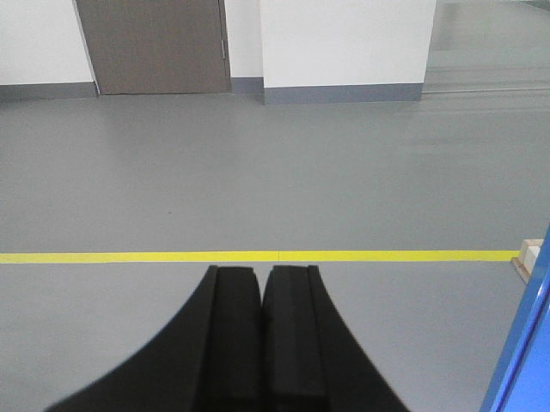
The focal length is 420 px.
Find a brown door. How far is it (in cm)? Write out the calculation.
Location: (155, 48)
Endpoints: (86, 47), (227, 45)
Size in pixels = √((227 − 86)² + (47 − 45)²) = 141 px
Real size ≈ 90.5 cm
Depth = focal length × real size / size in pixels = 420 × 90.5 / 141 = 269.6 cm
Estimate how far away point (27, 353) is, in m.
1.161
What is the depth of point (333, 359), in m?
0.086
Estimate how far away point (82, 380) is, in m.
1.072
